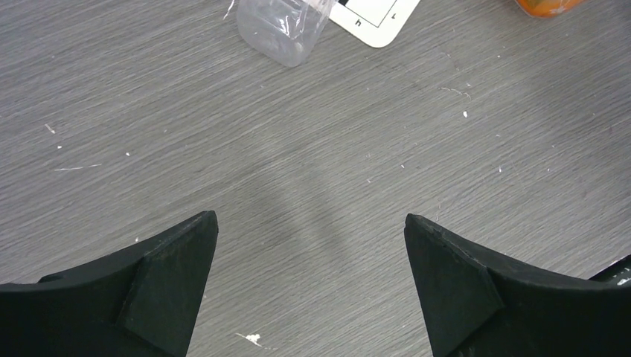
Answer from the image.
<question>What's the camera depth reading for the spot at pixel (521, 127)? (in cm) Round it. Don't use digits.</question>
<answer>thirty-one centimetres</answer>
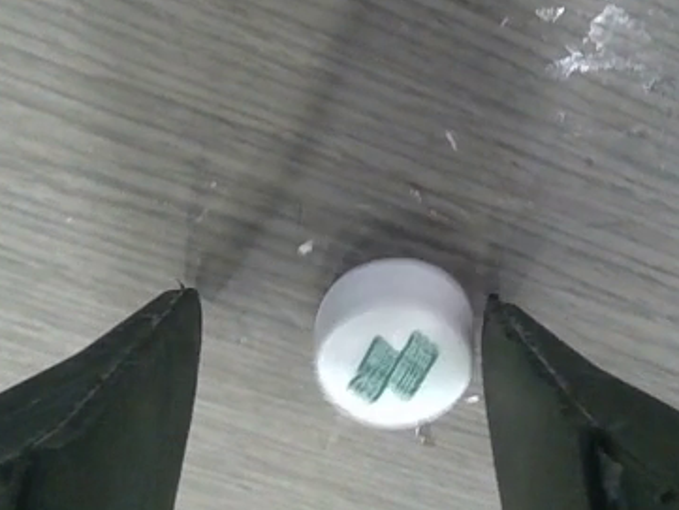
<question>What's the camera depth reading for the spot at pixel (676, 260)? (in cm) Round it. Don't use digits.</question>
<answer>fifteen centimetres</answer>
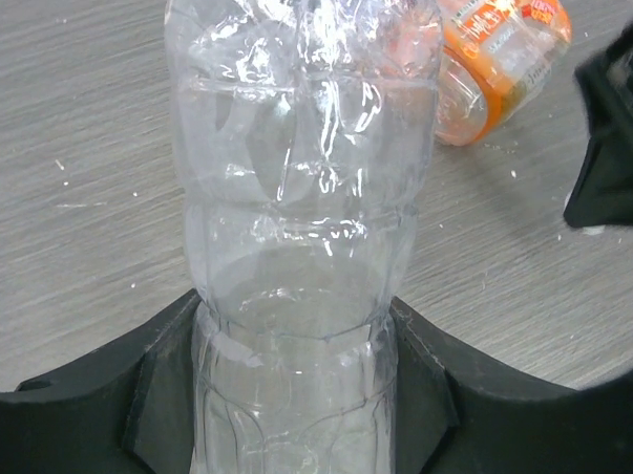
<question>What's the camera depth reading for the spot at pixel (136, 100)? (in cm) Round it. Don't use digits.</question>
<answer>thirty-eight centimetres</answer>
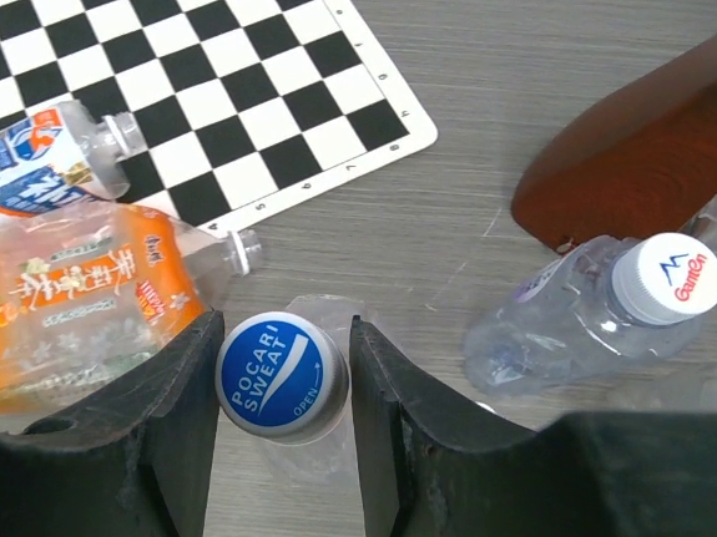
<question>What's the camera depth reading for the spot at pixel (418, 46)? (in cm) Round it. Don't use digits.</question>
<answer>forty-five centimetres</answer>
